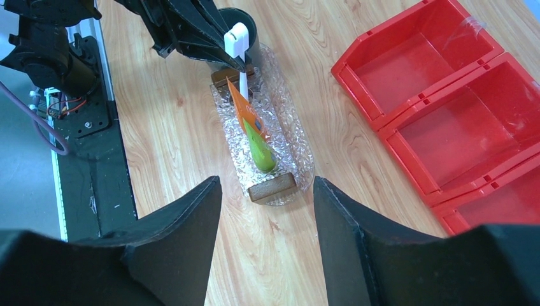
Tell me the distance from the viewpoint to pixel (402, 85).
~429 mm
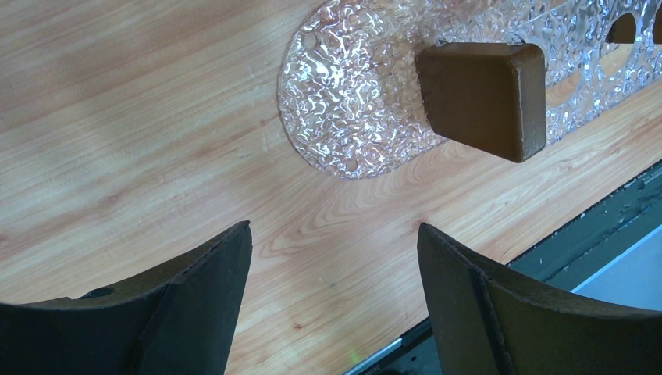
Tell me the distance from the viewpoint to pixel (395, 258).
~291 mm
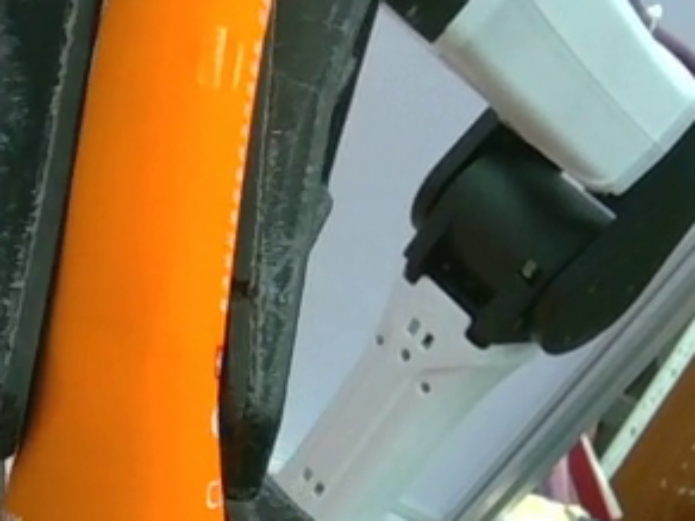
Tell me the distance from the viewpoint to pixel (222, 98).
~103 mm
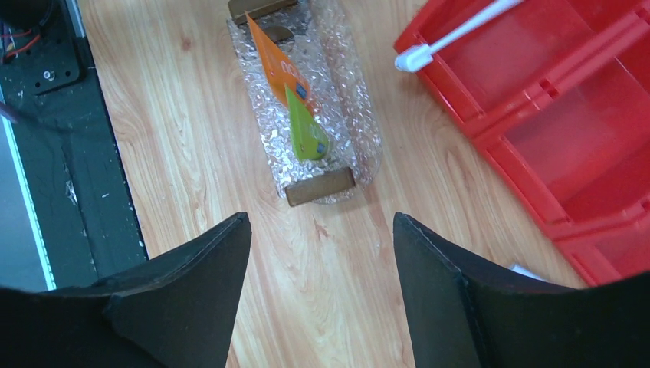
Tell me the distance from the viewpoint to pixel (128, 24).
~384 mm
